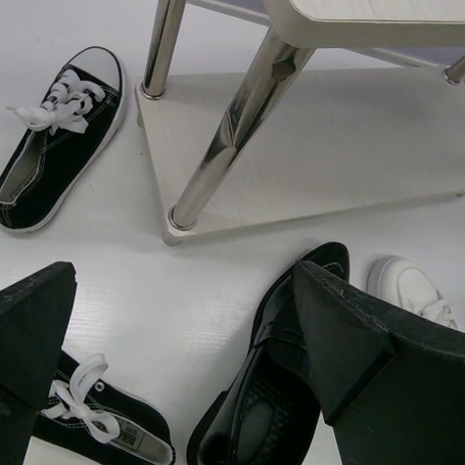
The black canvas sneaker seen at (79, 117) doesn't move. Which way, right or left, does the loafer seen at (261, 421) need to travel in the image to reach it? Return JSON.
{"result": "left"}
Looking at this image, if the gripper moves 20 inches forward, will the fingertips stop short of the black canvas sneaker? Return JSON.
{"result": false}
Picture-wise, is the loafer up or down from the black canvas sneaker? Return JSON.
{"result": "down"}
